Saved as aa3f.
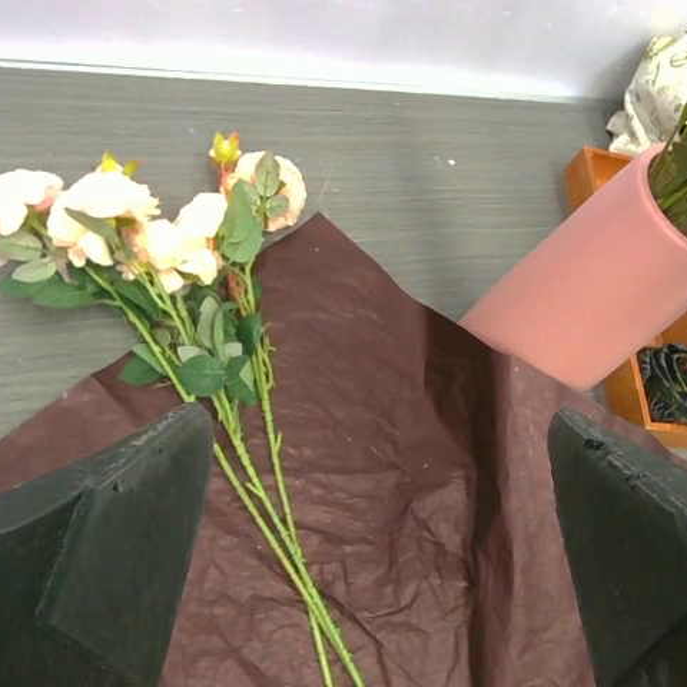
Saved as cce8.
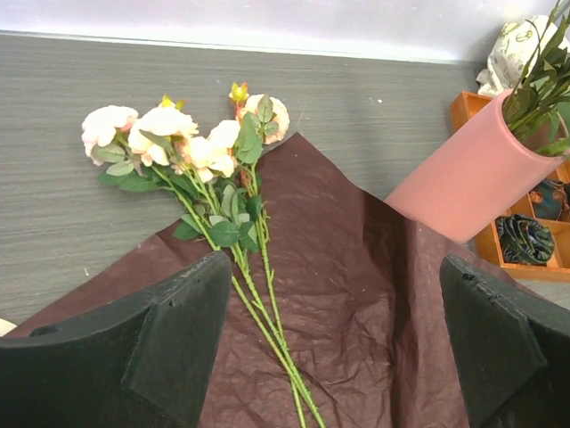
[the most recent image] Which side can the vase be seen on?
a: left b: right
b
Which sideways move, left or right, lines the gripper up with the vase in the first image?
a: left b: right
b
